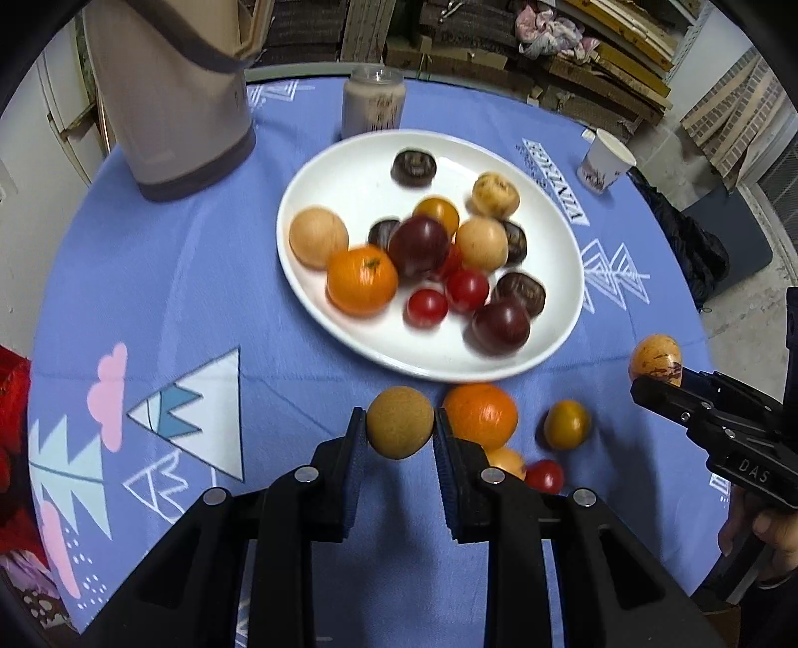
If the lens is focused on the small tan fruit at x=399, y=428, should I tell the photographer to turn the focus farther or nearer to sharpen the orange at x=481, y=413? Farther
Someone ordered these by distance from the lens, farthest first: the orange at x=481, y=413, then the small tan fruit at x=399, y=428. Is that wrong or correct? Correct
